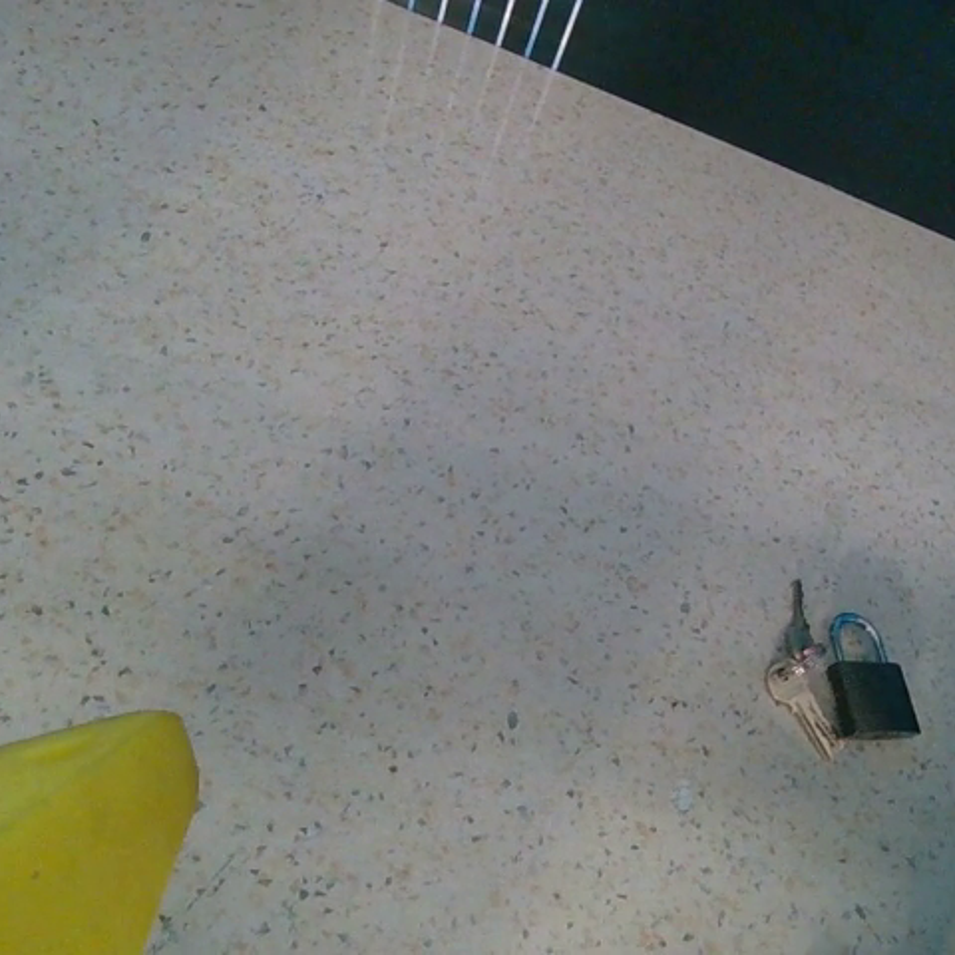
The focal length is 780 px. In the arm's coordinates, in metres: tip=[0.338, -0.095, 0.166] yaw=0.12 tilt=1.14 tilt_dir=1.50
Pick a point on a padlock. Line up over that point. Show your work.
Padlock: pixel (872, 695)
Spot straight below the gripper: (357, 907)
Offset right in the image ≈ 0.181 m
Offset up in the image ≈ 0.081 m
Image right, in the arm's axes = (cos(yaw), sin(yaw)) = (cos(0.12), sin(0.12)) = (0.993, 0.120)
Image up, in the arm's axes = (-sin(yaw), cos(yaw)) = (-0.120, 0.993)
Move = offset right * image right + offset up * image up = 0.181 * (0.993, 0.120) + 0.081 * (-0.120, 0.993) = (0.170, 0.102) m
Goal = tip + move = (0.338, -0.095) + (0.170, 0.102) = (0.508, 0.007) m
Distance to move = sqrt(0.170^2 + 0.102^2) = 0.198 m
Lined up already (within 0.02 m)? 0.198 >= 0.02, so no
